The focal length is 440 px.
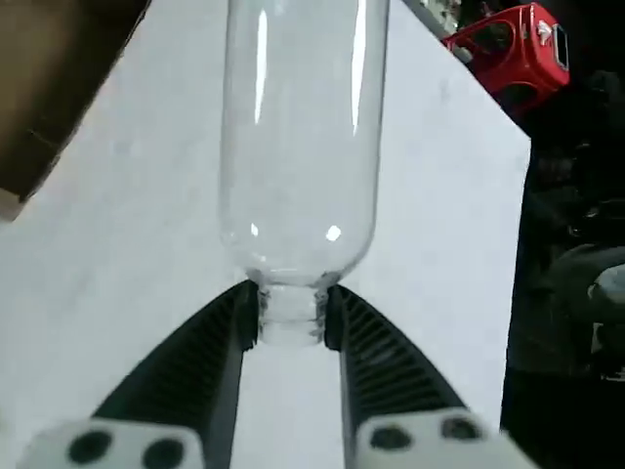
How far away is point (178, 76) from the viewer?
31.6cm

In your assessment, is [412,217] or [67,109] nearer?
[67,109]

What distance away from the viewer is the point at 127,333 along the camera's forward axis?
27.8cm

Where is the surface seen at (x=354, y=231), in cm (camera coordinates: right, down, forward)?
(1.1, -0.1, 14.4)

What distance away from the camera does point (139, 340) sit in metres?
0.281

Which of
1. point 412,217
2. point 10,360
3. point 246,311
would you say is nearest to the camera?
point 246,311

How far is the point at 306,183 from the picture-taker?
0.138 metres

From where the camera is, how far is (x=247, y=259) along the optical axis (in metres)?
0.139

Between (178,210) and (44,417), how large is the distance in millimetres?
144

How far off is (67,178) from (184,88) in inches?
4.05

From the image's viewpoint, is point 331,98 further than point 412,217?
No

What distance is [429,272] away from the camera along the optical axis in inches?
17.17

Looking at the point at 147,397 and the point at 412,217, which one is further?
the point at 412,217

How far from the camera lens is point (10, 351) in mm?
244

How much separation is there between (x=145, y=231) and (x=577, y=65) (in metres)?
1.713

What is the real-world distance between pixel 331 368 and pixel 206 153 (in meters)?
0.191

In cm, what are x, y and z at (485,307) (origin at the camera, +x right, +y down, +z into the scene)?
(17.7, 7.8, 47.6)

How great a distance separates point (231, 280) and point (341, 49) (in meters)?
0.217

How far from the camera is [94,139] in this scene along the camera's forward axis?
278 millimetres

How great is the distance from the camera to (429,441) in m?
0.076

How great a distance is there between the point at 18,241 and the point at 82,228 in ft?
0.111

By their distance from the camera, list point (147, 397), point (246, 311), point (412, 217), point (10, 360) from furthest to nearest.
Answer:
1. point (412, 217)
2. point (10, 360)
3. point (246, 311)
4. point (147, 397)

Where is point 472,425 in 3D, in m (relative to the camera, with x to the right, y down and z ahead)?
(0.027, 0.034, 0.080)
